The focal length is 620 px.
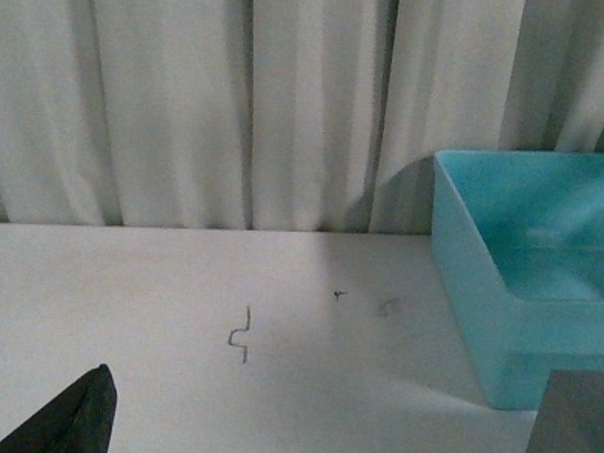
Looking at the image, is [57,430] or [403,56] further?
[403,56]

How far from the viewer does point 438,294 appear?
549mm

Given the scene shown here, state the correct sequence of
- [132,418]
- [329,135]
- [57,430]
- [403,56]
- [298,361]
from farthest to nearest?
[329,135] → [403,56] → [298,361] → [132,418] → [57,430]

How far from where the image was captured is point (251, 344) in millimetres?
485

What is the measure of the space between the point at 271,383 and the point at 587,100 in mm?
380

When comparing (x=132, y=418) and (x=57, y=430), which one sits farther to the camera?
(x=132, y=418)

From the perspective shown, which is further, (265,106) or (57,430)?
(265,106)

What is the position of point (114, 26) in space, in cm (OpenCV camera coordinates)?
(-15.6, -16.6, 51.1)

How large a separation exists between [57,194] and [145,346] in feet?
0.703

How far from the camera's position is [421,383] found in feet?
1.486

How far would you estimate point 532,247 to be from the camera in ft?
2.018

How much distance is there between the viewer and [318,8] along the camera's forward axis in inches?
19.86

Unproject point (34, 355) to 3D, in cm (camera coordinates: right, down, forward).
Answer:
(-20.6, 10.0, 46.7)

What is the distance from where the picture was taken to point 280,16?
0.505 m

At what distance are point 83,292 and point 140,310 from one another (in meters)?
0.060

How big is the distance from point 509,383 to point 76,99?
43.5 centimetres

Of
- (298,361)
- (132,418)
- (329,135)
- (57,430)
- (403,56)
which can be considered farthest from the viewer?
(329,135)

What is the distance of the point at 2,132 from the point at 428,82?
1.268ft

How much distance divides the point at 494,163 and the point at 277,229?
0.221 metres

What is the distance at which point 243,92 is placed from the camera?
55.4 centimetres

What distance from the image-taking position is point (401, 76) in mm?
532

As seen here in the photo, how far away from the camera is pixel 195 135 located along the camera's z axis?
1.878ft

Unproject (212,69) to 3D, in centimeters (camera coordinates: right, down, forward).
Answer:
(-7.8, -13.6, 53.8)
